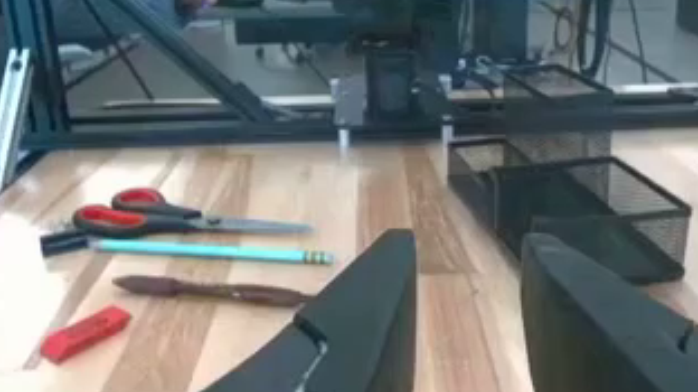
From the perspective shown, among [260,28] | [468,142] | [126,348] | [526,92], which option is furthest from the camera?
[260,28]

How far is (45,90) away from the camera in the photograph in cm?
75.1

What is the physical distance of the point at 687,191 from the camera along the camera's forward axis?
0.605m

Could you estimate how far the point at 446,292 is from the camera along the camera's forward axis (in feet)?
1.570

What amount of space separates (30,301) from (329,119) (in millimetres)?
360

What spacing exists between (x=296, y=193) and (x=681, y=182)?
33.8 centimetres

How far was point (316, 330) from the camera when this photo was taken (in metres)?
0.074

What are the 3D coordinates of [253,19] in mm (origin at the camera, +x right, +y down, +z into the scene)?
(-153, -288, 1177)

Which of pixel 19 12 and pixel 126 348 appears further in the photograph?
pixel 19 12

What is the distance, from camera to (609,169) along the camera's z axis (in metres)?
0.549

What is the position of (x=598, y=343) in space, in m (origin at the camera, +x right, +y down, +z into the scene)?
(0.026, 0.015, 0.074)

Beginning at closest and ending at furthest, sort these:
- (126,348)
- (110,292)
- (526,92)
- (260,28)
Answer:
(126,348) < (110,292) < (526,92) < (260,28)

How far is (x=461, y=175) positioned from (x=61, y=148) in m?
0.425

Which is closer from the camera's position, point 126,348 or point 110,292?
point 126,348

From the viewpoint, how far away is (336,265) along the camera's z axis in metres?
0.517

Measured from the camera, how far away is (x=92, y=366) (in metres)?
0.427

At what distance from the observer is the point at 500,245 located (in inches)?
20.98

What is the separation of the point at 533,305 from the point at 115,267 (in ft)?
1.560

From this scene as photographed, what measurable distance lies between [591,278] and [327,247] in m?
0.460

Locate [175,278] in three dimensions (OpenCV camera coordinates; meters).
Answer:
(-0.116, 0.055, 0.509)

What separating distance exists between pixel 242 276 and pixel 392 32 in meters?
0.329

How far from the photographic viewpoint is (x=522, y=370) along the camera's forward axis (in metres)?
0.399
